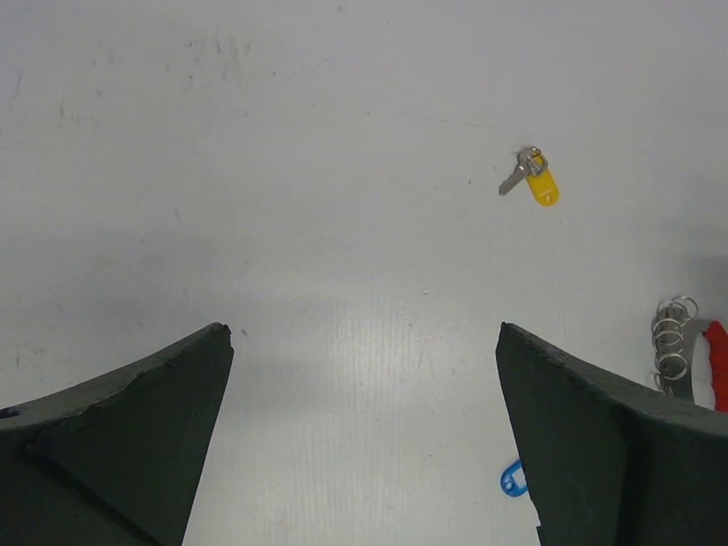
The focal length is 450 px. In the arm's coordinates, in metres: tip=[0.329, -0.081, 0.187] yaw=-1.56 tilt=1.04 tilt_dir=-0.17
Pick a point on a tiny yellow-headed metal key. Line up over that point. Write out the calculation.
Tiny yellow-headed metal key: pixel (531, 167)
Where the gripper would land: (297, 335)
Error right in the picture: about 0.190 m
Error up in the picture: about 0.141 m
Picture right, in the arm's axes = (cos(yaw), sin(yaw)) = (cos(-1.56), sin(-1.56)) = (0.011, -1.000)
Picture up, in the arm's axes = (-sin(yaw), cos(yaw)) = (1.000, 0.011)
Move = error right * picture right + error up * picture up = 0.190 * (0.011, -1.000) + 0.141 * (1.000, 0.011) = (0.143, -0.188) m
Target = tip + move = (0.329, -0.081) + (0.143, -0.188) = (0.472, -0.269) m
Distance to move = sqrt(0.143^2 + (-0.188)^2) = 0.236 m
Already lined up (within 0.02 m)? 0.236 >= 0.02, so no
